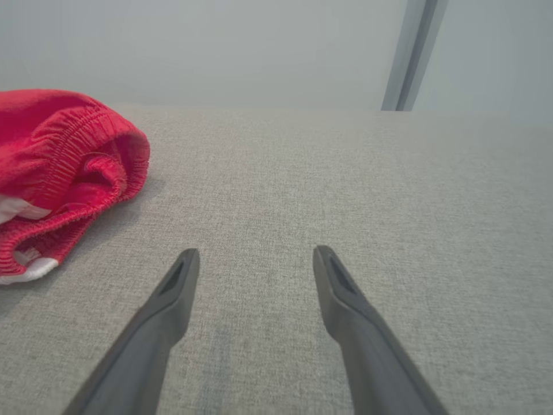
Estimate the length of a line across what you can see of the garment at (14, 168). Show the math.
Real span ≈ 10.0 cm
Edges: (12, 91), (18, 281)
Span in the image = √((18 − 12)² + (281 − 91)²) = 190 px
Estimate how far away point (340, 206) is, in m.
0.195
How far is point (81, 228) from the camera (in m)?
0.165
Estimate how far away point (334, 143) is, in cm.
26.4
